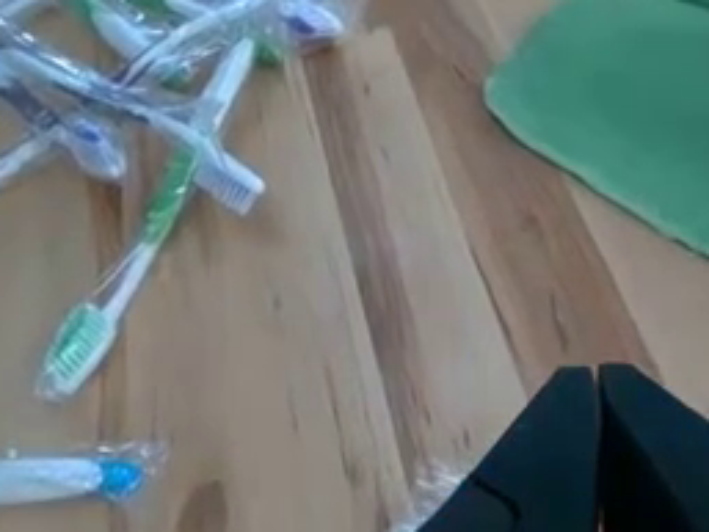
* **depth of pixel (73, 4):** 49 centimetres.
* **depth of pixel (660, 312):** 29 centimetres.
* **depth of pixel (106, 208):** 40 centimetres.
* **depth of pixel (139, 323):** 35 centimetres.
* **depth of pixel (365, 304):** 33 centimetres.
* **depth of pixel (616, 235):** 31 centimetres.
